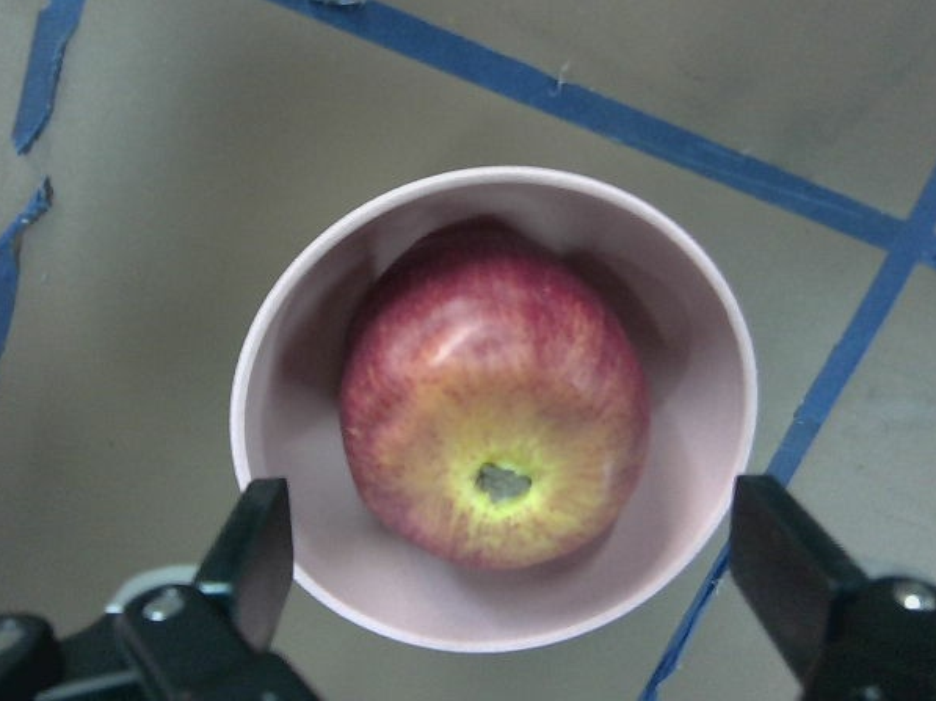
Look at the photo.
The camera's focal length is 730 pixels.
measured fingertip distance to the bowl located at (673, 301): 0.07 meters
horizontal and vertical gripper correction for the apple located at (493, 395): 0.00 meters left / 0.03 meters up
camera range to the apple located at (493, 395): 0.15 meters
